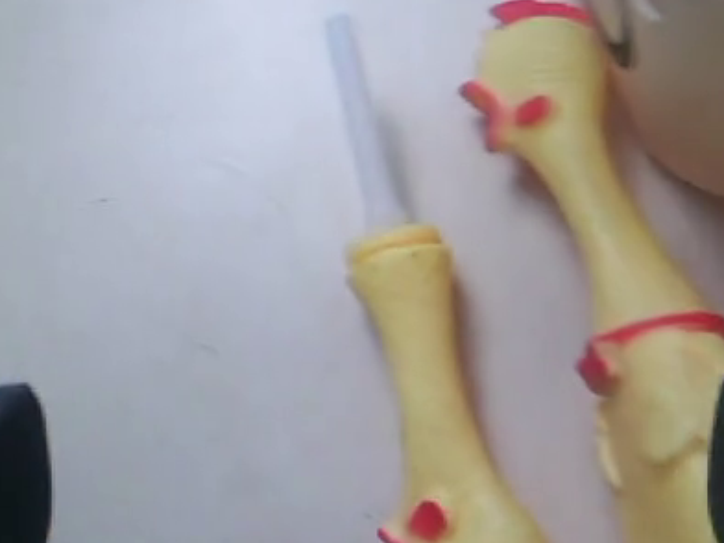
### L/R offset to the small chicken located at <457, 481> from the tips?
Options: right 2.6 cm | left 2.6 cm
right 2.6 cm

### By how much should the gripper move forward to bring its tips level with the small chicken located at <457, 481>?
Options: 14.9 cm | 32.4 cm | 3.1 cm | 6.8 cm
14.9 cm

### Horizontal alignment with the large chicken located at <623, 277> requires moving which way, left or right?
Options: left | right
right

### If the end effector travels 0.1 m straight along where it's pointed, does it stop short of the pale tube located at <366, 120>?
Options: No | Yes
Yes

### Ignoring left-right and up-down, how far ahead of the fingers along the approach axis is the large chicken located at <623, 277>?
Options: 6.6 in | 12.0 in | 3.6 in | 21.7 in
6.6 in

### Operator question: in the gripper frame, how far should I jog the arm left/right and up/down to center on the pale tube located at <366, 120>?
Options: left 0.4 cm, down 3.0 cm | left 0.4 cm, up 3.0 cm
left 0.4 cm, down 3.0 cm

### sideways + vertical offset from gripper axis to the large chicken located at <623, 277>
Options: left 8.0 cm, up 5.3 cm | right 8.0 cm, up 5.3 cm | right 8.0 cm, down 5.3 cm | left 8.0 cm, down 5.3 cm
right 8.0 cm, down 5.3 cm

